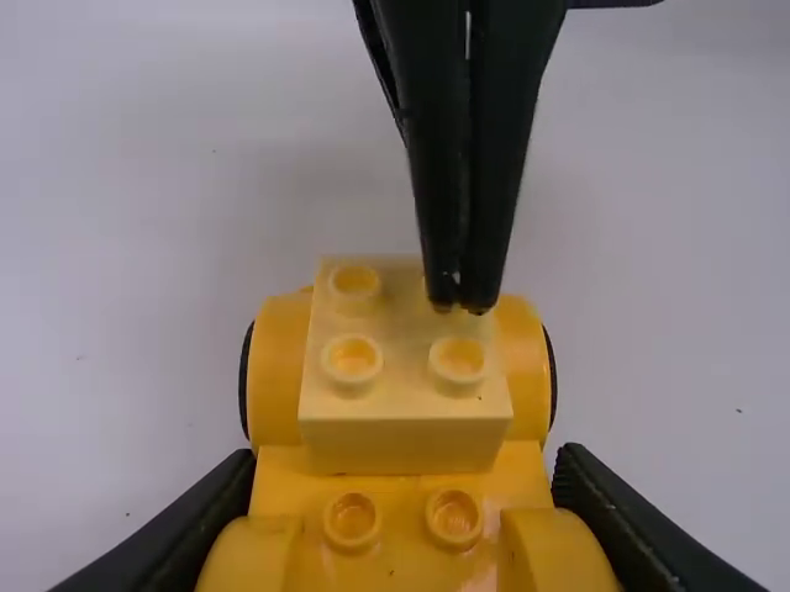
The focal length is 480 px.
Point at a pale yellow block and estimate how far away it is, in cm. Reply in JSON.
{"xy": [403, 426], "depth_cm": 6.9}
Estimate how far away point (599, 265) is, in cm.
15.0
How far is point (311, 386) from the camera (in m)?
0.07
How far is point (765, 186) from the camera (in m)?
0.18
